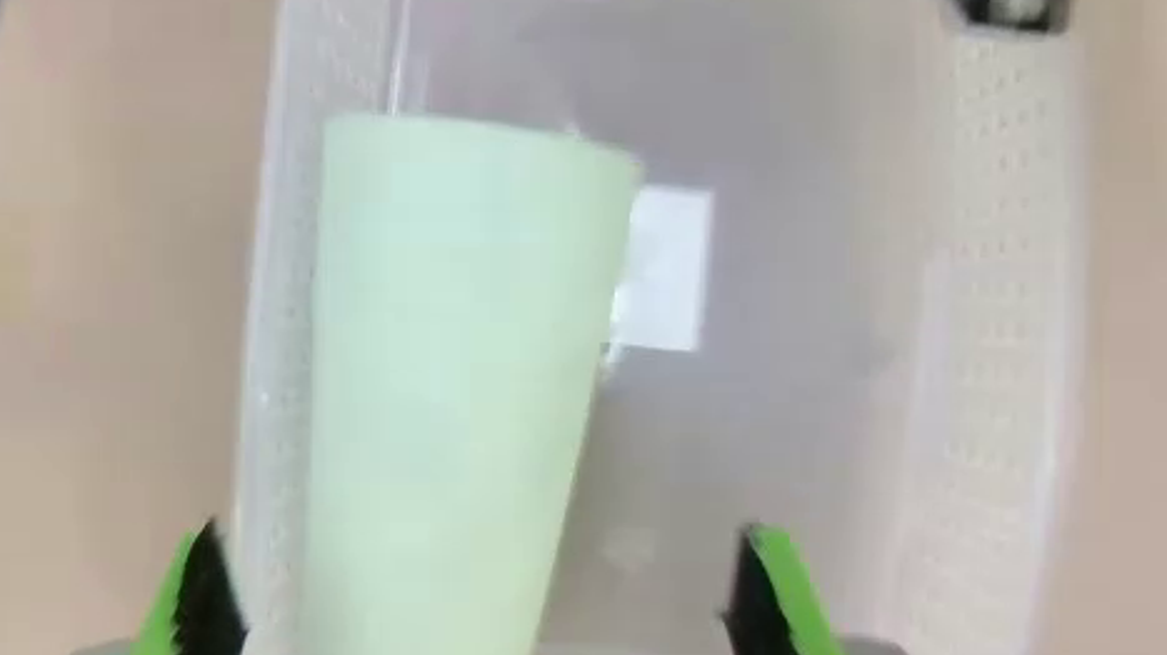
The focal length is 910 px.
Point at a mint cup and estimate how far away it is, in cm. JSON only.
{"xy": [473, 236], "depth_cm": 19.2}
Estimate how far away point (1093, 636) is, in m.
0.26
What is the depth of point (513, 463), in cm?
20.4
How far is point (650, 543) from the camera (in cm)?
28.2
